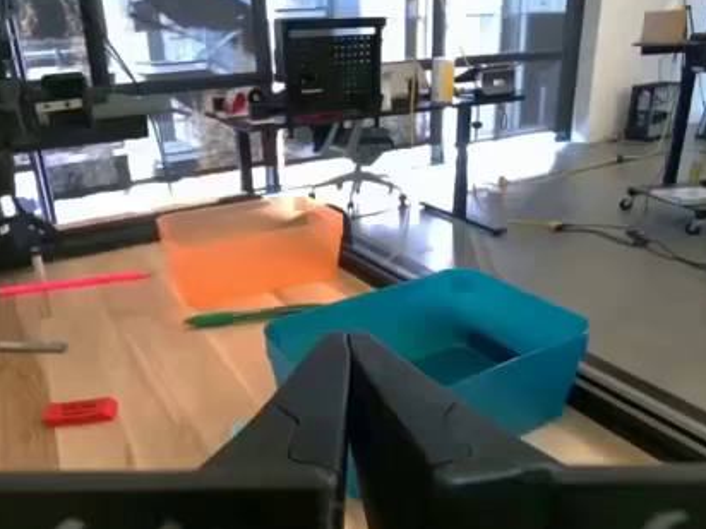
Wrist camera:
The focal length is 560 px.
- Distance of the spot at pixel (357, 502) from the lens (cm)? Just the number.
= 31.0
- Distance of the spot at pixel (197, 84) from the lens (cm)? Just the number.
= 351.4
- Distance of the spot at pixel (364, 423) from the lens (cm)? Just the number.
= 8.8
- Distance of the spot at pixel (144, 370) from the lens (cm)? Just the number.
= 43.4
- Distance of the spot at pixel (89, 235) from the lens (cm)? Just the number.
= 70.3
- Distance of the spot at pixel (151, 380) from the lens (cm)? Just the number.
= 42.1
